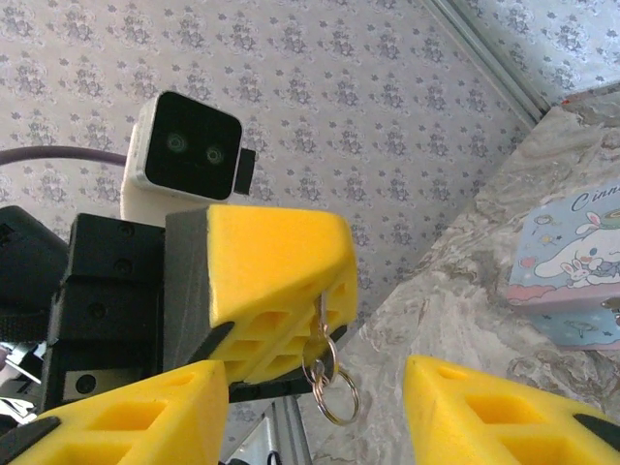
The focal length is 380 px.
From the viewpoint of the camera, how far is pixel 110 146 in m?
0.624

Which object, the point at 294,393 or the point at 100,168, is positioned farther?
the point at 100,168

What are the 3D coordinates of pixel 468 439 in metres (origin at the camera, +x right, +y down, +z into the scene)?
(0.024, 0.032, 0.058)

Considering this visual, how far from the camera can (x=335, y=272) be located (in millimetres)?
98

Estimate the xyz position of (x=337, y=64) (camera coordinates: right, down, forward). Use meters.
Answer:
(0.047, -0.302, 0.675)

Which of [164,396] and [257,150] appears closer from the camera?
[164,396]

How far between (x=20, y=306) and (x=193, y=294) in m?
0.124

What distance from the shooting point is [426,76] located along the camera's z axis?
2.317 ft

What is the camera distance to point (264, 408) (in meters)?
0.744

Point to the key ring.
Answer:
(318, 392)

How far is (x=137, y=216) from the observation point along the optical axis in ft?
0.546

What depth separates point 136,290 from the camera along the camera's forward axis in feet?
0.454

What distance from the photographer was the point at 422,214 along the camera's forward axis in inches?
29.22

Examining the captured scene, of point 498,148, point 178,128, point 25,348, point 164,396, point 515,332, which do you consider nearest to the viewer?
point 164,396

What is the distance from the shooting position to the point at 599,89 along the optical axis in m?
0.604

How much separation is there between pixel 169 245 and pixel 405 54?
69.4 cm

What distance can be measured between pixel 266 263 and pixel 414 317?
0.519m

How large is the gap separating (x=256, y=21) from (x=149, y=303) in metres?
0.635
